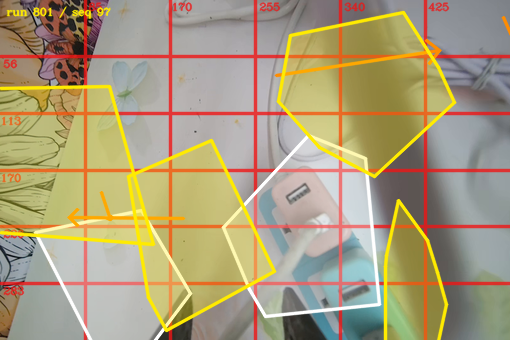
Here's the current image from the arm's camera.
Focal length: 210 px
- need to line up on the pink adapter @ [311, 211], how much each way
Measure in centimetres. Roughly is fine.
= right 4, then up 3
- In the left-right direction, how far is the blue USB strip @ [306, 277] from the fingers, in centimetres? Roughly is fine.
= right 5
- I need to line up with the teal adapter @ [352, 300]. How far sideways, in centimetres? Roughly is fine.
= right 5
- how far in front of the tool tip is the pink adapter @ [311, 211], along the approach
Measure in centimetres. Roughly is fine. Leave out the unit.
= 3
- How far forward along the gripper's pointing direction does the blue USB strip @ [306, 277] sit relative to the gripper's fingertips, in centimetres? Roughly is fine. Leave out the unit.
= 4
